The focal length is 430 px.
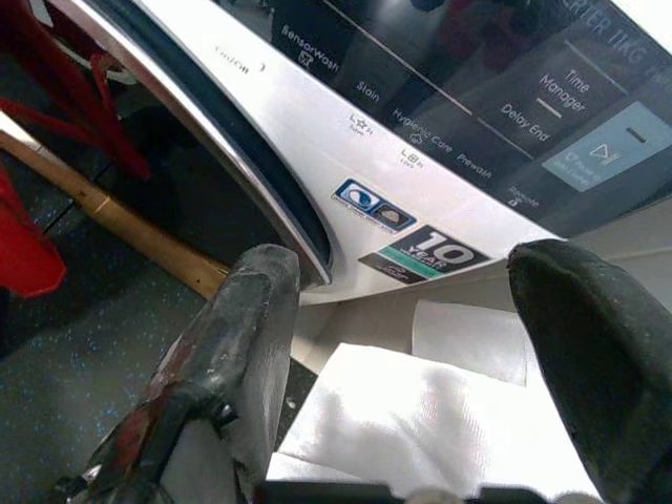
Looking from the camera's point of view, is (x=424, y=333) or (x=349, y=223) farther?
(x=424, y=333)

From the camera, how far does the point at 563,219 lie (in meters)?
0.196

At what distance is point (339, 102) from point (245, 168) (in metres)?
0.072

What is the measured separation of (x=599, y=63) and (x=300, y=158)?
0.462ft

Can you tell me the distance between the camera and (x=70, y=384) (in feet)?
1.938

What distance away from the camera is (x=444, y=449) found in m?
0.214

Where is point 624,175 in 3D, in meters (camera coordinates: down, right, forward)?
(-0.030, 0.114, 0.166)

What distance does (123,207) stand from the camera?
66.0cm

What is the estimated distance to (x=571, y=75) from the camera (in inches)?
5.50

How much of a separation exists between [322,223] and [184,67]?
0.127 meters

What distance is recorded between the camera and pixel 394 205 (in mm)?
232

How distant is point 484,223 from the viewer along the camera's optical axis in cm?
21.8

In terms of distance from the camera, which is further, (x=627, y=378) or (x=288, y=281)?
(x=288, y=281)

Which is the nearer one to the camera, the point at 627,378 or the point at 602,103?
the point at 627,378

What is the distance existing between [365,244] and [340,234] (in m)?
0.019

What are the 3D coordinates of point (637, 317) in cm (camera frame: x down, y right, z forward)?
(1.0, 4.6, 6.4)

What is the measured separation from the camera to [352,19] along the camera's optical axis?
15.0 cm
